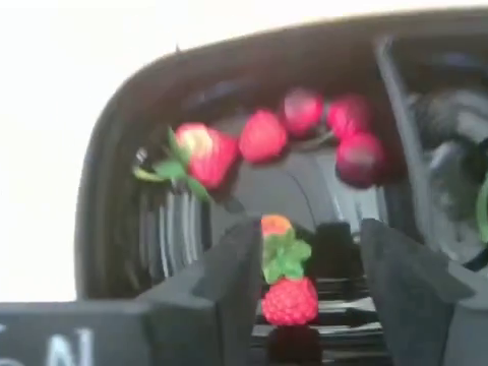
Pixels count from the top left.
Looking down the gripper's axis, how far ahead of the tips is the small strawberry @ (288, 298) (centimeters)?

2.8cm

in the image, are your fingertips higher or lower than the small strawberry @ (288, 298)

higher

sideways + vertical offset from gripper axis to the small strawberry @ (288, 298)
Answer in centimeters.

left by 1.0cm, then down by 4.7cm

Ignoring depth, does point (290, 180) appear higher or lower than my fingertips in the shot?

higher

